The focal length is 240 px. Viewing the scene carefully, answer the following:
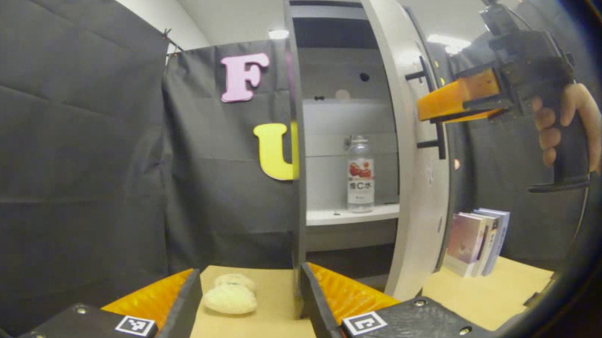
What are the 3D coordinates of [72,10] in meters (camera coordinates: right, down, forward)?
(-0.875, -0.727, 0.387)

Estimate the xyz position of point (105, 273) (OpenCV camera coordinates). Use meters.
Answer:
(-0.716, 0.511, 0.613)

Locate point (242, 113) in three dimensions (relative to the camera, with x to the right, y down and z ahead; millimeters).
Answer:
(-305, -336, 1199)

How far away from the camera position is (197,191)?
1.071 m

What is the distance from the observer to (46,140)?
42.4 centimetres

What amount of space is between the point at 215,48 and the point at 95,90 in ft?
2.868

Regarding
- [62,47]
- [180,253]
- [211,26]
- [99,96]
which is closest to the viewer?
[62,47]

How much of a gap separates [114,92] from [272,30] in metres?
2.857

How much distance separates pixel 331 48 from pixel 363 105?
278mm

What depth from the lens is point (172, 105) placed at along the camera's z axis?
1.120 meters

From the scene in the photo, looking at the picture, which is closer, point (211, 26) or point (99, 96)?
point (99, 96)

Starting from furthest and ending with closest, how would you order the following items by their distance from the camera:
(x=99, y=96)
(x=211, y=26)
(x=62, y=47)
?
1. (x=211, y=26)
2. (x=99, y=96)
3. (x=62, y=47)

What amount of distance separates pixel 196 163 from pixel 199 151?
3.00 inches

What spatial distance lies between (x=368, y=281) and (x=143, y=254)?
93.6 centimetres

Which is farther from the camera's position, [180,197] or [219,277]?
[180,197]

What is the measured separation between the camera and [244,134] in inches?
46.14

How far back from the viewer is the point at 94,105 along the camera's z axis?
63.8 cm

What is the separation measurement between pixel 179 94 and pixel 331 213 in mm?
1109

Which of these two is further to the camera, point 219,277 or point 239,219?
point 239,219

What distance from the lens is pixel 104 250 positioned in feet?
2.092

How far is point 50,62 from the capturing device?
380 millimetres

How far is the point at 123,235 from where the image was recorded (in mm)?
751

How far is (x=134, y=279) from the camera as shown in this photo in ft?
2.470
